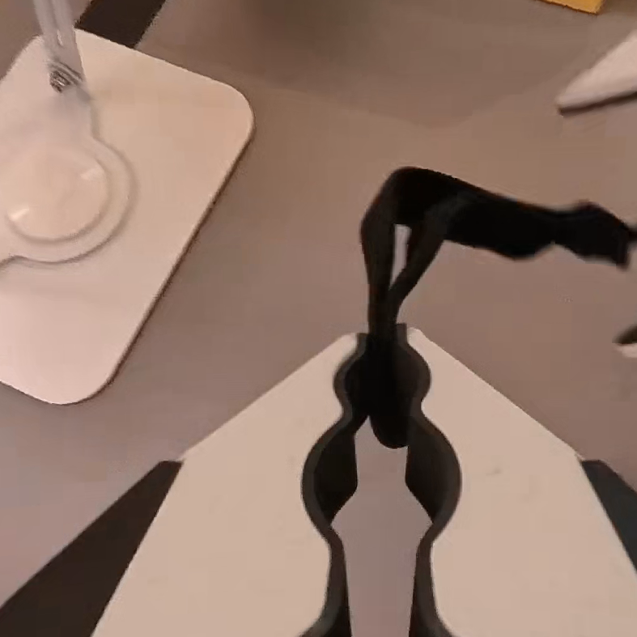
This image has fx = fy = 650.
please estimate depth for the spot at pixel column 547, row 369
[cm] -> Roughly 35.3 centimeters.
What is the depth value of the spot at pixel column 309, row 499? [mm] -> Roughly 87 millimeters.
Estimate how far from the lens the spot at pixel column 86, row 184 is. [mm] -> Roughly 426 millimeters.
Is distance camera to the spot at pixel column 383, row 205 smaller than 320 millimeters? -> Yes.
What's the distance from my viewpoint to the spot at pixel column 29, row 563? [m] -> Roughly 0.354 meters.
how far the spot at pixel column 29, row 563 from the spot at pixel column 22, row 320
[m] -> Roughly 0.140 meters.
